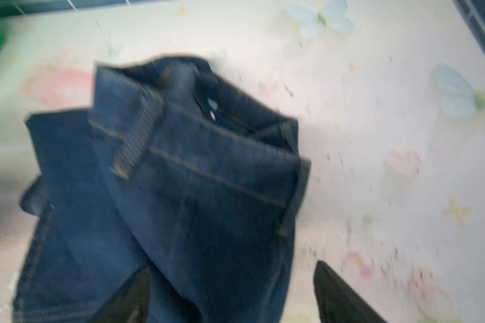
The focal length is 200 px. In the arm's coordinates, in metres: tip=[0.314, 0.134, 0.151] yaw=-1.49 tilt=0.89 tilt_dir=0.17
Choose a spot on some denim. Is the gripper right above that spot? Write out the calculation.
Denim: pixel (173, 189)
Where the gripper would land: (241, 259)
Error right in the image ≈ -0.050 m
Error up in the image ≈ 0.049 m
Image right, in the arm's axes = (cos(yaw), sin(yaw)) = (cos(-1.49), sin(-1.49)) = (0.081, -0.997)
Image up, in the arm's axes = (-sin(yaw), cos(yaw)) = (0.997, 0.081)
Move = error right · image right + error up · image up = -0.050 · (0.081, -0.997) + 0.049 · (0.997, 0.081) = (0.045, 0.054) m
New position = tip + move = (0.314, 0.134) + (0.045, 0.054) = (0.359, 0.188) m
Length of the move = √(0.045² + 0.054²) = 0.070 m
Lined up (within 0.02 m)? 0.070 ≥ 0.02, so no
